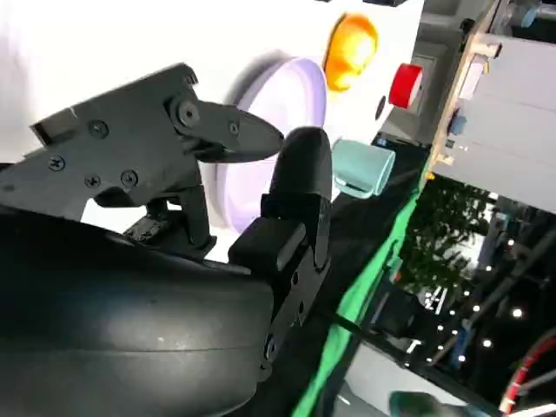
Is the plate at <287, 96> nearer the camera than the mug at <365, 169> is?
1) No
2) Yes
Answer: 2) Yes
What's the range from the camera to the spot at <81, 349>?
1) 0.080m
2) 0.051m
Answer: 2) 0.051m
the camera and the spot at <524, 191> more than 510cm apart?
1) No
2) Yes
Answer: 1) No
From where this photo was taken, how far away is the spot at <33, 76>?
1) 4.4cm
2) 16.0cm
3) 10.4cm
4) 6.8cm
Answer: 2) 16.0cm
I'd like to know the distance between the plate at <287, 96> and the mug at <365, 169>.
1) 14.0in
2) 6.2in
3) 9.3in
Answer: 3) 9.3in
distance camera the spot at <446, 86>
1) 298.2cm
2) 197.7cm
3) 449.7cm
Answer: 2) 197.7cm
